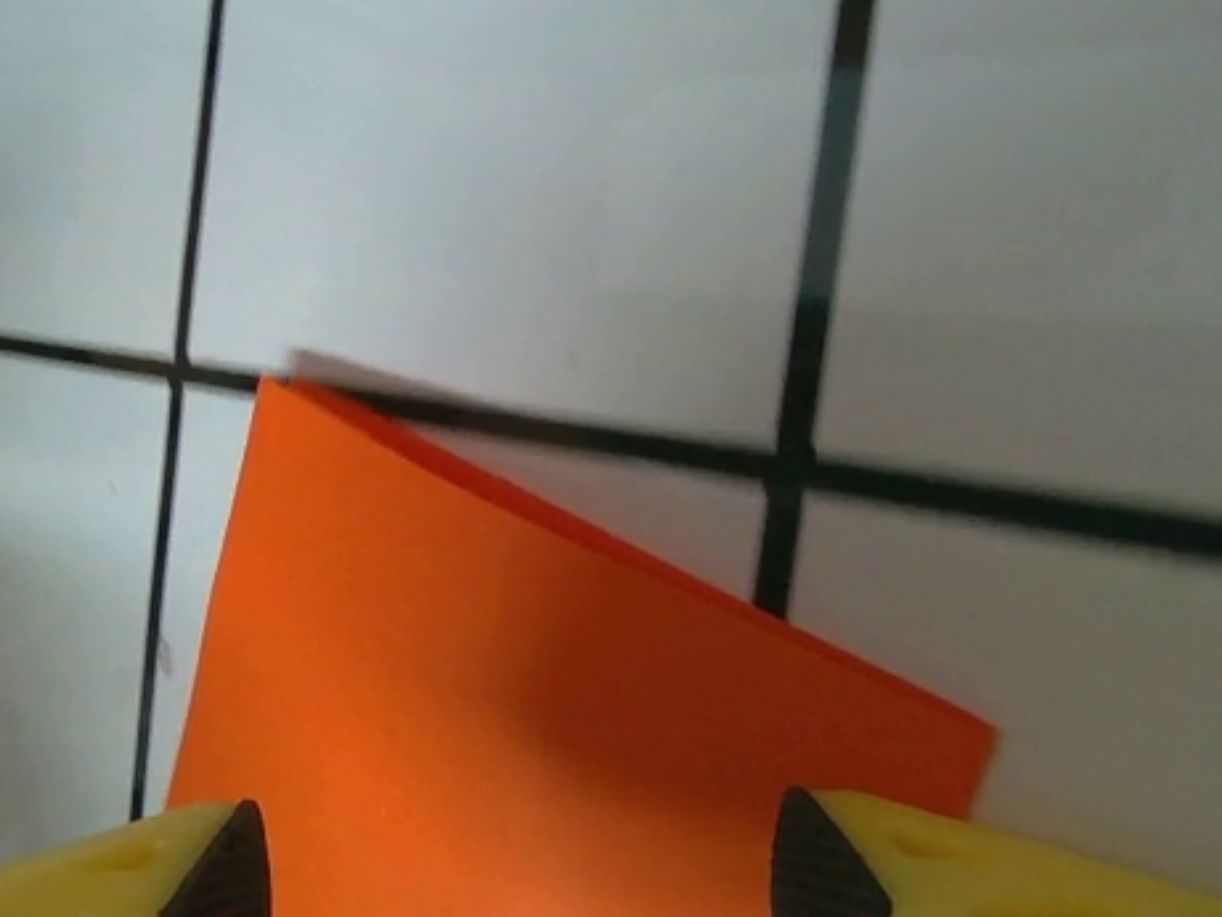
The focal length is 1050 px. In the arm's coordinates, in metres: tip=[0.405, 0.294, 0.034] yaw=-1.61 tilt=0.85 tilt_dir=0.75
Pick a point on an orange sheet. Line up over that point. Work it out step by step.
Orange sheet: at (518, 746)
Going straight down, the gripper lands at: (626, 815)
Error right in the picture: about -0.013 m
Error up in the picture: about 0.005 m
Picture right, in the arm's axes = (cos(yaw), sin(yaw)) = (cos(-1.61), sin(-1.61)) = (-0.039, -0.999)
Picture up, in the arm's axes = (-sin(yaw), cos(yaw)) = (0.999, -0.039)
Move = error right * picture right + error up * picture up = -0.013 * (-0.039, -0.999) + 0.005 * (0.999, -0.039) = (0.006, 0.013) m
Target = tip + move = (0.405, 0.294) + (0.006, 0.013) = (0.411, 0.307) m
Distance to move = sqrt(0.006^2 + 0.013^2) = 0.014 m
Lined up to begin with (within 0.02 m)? 0.014 < 0.02, so yes
